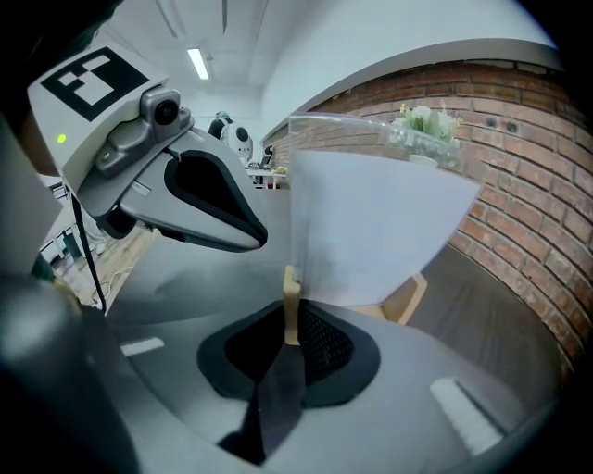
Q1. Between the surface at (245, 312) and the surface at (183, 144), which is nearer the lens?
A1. surface at (183, 144)

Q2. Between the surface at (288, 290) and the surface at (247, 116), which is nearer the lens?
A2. surface at (288, 290)

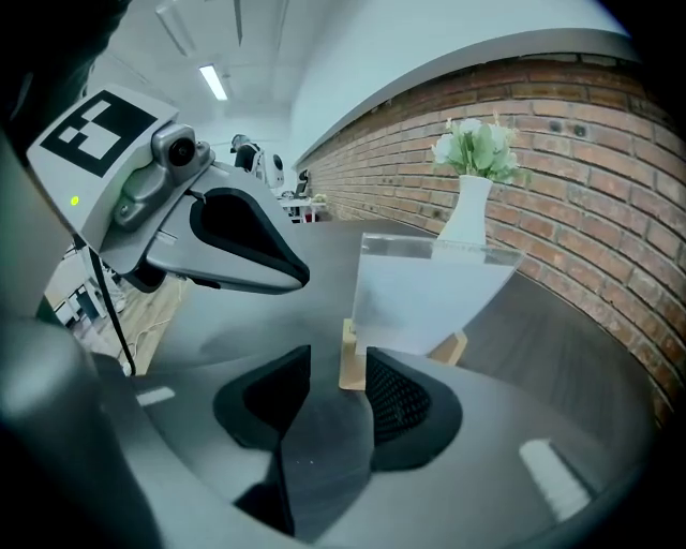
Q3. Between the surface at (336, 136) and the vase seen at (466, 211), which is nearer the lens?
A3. vase seen at (466, 211)

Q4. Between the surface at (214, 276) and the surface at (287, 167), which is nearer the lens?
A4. surface at (214, 276)

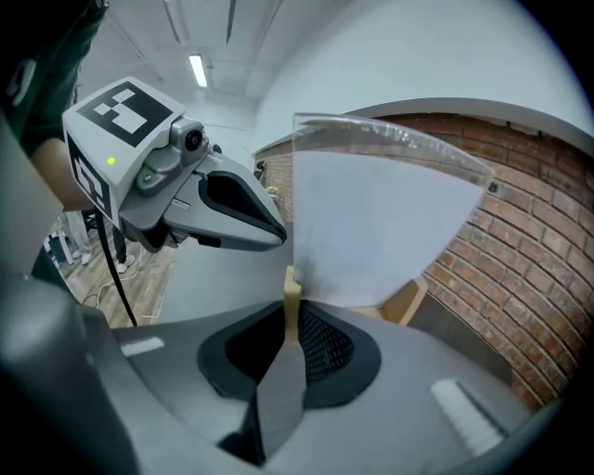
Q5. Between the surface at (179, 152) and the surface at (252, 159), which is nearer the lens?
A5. surface at (179, 152)

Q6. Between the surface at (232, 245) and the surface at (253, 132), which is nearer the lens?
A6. surface at (232, 245)

